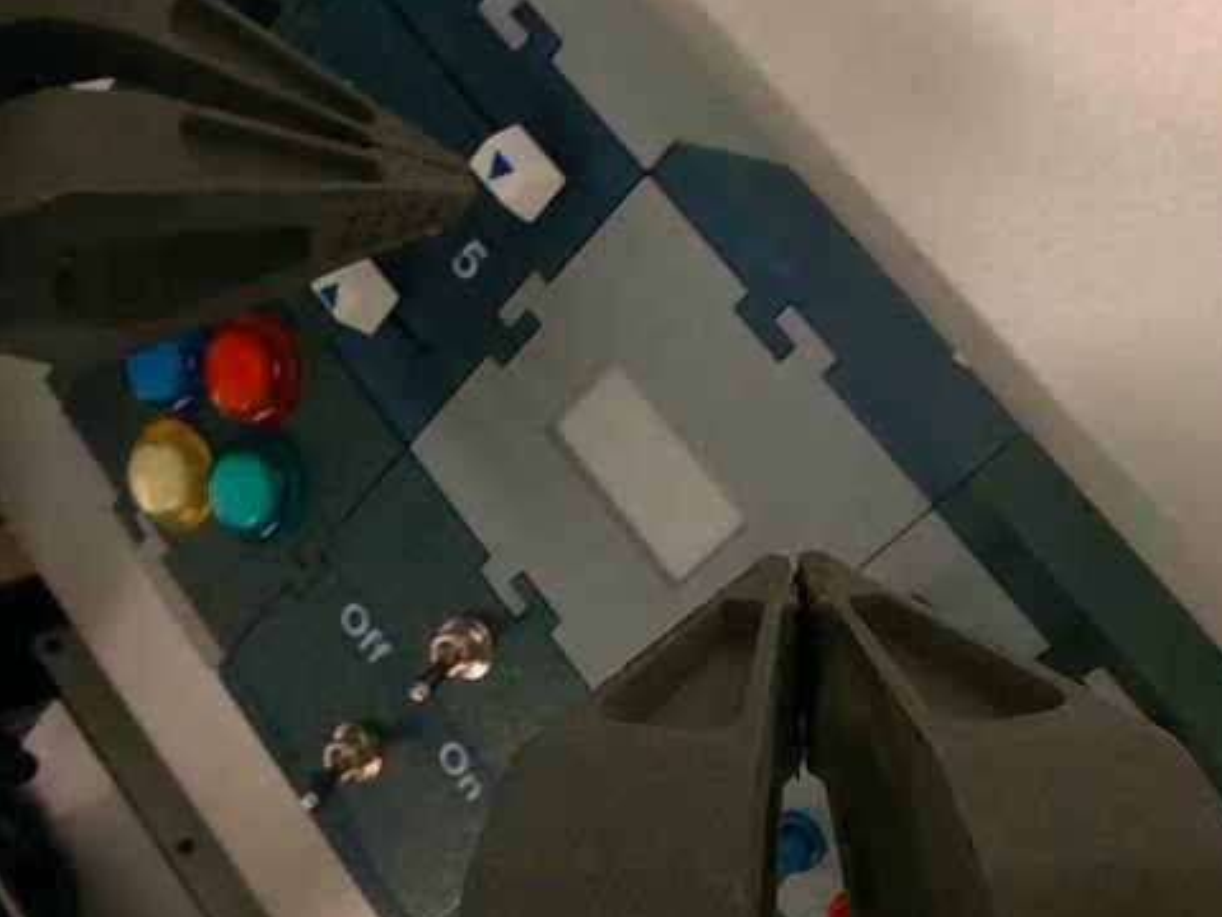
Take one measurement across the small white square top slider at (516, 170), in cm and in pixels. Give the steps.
Physical size ≈ 2.0 cm
Endpoints: (486, 140), (549, 203)
Size in the image = √((549 − 486)² + (203 − 140)²) = 89 px
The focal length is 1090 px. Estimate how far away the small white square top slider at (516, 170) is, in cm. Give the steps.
Distance = focal length × physical size / size in the image = 1090 × 2.0 / 89 = 24.5 cm
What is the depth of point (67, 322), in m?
0.180
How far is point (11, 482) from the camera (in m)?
0.487
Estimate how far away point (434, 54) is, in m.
0.267
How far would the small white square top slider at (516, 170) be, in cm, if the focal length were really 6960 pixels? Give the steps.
Distance = focal length × physical size / size in the image = 6960 × 2.0 / 89 = 156.4 cm
